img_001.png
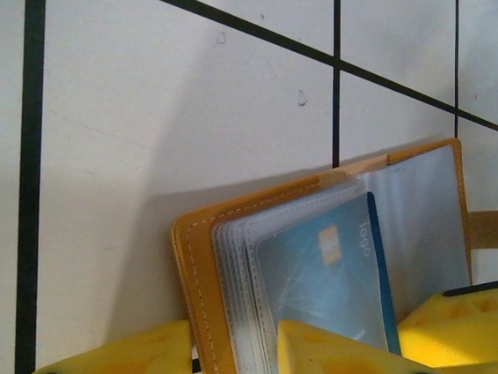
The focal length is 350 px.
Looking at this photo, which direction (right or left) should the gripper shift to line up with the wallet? right
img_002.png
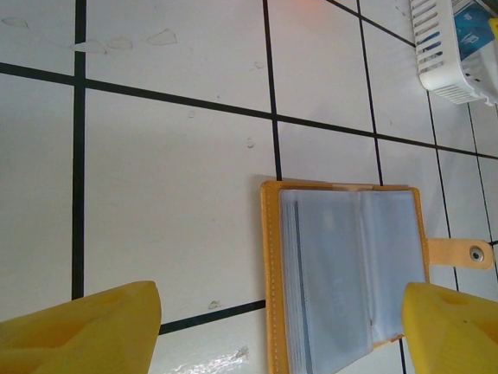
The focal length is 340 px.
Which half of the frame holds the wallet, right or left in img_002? right
